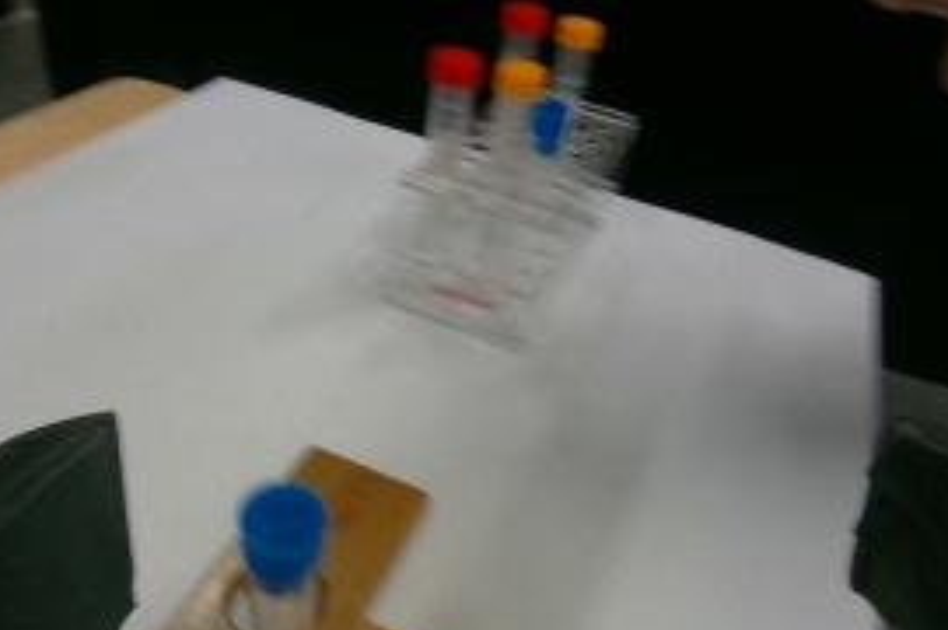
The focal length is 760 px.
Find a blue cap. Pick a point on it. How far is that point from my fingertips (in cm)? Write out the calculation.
Where the fingertips would meet: pixel (484, 468), depth ≈ 11.4 cm
Blue cap: pixel (281, 512), depth ≈ 13.9 cm
Forward = object depth − fingertip depth = 13.9 − 11.4 = 2.5 cm
Right of the fingertips ≈ -3.5 cm
Down from the fingertips ≈ 1.0 cm
Distance = √(forward² + right² + down²) = √(2.5² + (-3.5)² + 1.0²) = 4.4 cm
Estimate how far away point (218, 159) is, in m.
0.504
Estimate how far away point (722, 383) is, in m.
0.388
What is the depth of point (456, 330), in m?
0.394
